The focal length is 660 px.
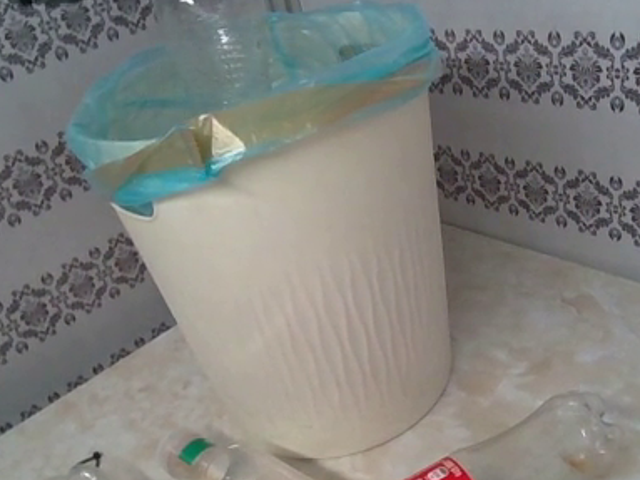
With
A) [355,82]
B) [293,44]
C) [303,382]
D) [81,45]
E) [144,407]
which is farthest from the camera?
[81,45]

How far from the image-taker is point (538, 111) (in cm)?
64.7

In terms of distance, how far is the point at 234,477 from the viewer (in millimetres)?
472

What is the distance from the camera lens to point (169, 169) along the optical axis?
15.03 inches

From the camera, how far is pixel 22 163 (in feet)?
2.285

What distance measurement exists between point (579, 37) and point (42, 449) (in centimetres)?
63.1

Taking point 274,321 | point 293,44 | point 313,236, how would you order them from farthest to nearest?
point 293,44 → point 274,321 → point 313,236

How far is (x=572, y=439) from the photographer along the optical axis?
473 millimetres

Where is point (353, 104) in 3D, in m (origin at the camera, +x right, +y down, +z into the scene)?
(0.019, -0.077, 0.386)

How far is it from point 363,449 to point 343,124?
277 millimetres

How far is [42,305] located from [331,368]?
0.418 metres

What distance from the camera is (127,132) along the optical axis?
530 millimetres

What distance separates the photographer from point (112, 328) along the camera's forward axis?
806 mm

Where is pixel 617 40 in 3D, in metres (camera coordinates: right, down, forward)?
(0.250, -0.167, 0.556)

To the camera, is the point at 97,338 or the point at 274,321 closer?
the point at 274,321

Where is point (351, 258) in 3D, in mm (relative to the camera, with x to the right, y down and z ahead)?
(21, 13, 437)

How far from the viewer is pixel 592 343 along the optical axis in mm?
577

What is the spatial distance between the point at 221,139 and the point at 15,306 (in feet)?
1.546

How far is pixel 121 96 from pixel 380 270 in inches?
10.35

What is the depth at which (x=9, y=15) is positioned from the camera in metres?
0.659

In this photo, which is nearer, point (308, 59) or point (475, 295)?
point (308, 59)

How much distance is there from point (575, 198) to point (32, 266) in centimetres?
58.1

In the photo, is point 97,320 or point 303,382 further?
point 97,320
